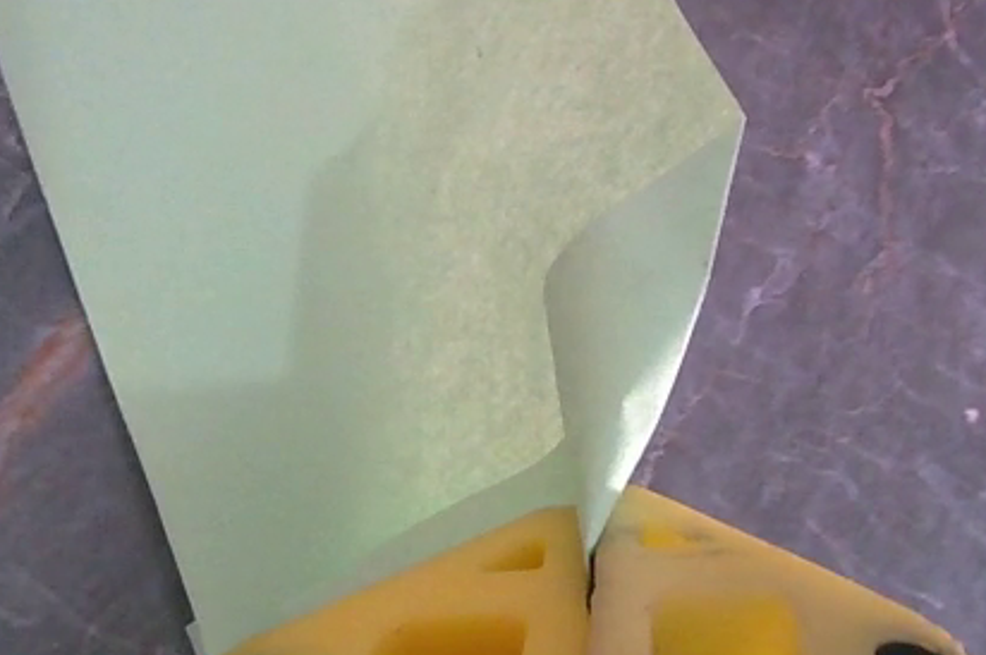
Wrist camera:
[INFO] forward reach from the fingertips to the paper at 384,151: 0.08 m.
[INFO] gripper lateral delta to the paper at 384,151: Left by 0.04 m.
